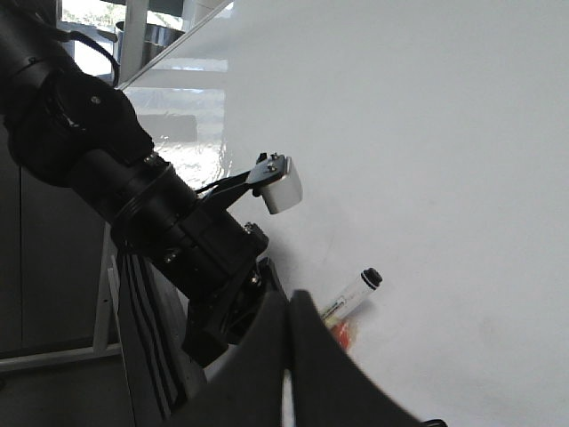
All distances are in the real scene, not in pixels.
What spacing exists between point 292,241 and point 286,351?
33.5cm

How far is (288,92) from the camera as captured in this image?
0.562m

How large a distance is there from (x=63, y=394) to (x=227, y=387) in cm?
140.3

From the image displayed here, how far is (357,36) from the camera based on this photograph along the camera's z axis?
55.0 cm

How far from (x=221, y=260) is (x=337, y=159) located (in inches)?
8.17

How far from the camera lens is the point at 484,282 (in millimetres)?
306

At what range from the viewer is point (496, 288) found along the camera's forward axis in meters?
0.300

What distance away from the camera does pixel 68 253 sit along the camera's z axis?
1109mm

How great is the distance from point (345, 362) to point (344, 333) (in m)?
0.270

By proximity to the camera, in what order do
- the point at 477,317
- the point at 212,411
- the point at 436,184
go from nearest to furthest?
the point at 212,411, the point at 477,317, the point at 436,184

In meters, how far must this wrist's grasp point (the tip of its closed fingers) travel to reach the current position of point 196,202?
0.190

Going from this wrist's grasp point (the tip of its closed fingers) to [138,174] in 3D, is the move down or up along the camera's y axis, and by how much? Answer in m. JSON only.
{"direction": "up", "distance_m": 0.051}

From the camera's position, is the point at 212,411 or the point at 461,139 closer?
the point at 212,411

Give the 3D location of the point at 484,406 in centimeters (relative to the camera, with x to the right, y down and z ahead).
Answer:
(11.9, 12.2, 26.5)

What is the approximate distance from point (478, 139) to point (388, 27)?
225 mm

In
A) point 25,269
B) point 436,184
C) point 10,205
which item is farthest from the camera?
point 25,269

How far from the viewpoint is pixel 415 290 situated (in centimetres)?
32.8

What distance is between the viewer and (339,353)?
0.080 meters

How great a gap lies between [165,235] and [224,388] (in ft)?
0.718

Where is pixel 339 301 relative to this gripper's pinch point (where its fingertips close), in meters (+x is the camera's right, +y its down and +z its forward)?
(0.040, 0.046, 0.232)

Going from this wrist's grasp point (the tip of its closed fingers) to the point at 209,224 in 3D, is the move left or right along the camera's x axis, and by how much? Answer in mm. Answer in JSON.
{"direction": "left", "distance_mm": 53}

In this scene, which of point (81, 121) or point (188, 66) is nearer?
point (81, 121)

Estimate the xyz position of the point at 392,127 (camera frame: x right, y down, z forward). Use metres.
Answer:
(0.104, -0.076, 0.434)

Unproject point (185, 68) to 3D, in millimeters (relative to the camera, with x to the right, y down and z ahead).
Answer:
(-180, -237, 767)

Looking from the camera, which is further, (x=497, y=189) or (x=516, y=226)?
(x=497, y=189)

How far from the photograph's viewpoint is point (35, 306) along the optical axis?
1.161 meters

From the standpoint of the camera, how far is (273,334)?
0.286 feet
